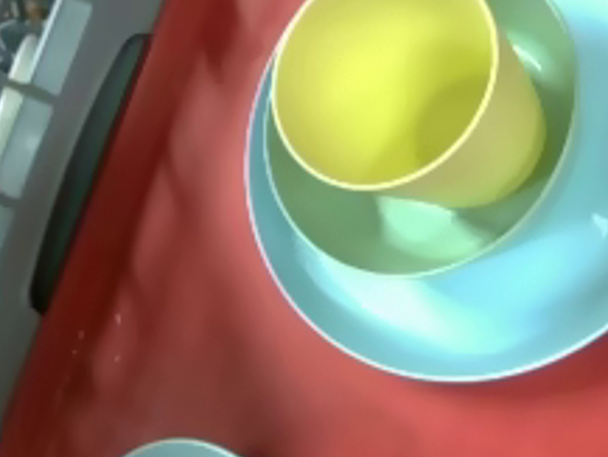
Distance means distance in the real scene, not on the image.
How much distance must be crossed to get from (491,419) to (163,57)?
230mm

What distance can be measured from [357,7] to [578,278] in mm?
124

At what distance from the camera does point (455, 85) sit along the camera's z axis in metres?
0.328

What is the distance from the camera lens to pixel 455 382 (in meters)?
0.327

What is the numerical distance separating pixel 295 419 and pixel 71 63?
0.192 meters

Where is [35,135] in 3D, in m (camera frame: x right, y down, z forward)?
(-0.125, -0.043, 0.416)

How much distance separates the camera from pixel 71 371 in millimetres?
448

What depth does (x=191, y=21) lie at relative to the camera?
0.443m

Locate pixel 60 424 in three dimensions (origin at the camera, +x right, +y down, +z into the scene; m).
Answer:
(-0.120, 0.096, 0.446)

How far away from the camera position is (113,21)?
0.426 metres

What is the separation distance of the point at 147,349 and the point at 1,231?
87 millimetres

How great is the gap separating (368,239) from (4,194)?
0.603ft

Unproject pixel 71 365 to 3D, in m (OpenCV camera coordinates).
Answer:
(-0.115, 0.067, 0.448)

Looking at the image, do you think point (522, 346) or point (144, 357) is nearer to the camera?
point (522, 346)

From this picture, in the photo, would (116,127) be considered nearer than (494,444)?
No

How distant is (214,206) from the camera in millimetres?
421

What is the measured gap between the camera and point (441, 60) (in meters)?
0.314

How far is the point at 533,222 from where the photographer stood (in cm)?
33.3

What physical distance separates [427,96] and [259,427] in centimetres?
15.8

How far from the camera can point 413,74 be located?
319 mm
